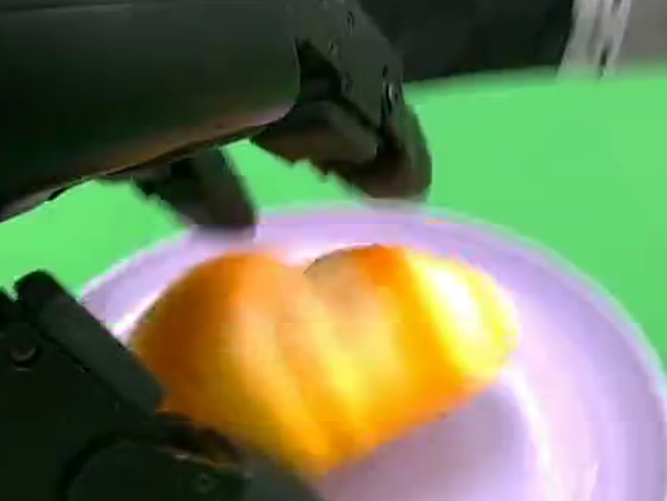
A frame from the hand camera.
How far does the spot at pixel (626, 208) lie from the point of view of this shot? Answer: The estimated depth of the spot at pixel (626, 208) from the camera is 12.1 in.
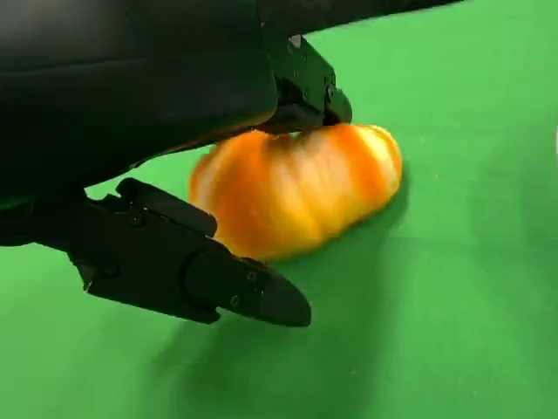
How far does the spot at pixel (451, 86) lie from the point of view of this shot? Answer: The estimated depth of the spot at pixel (451, 86) from the camera is 9.0 in.
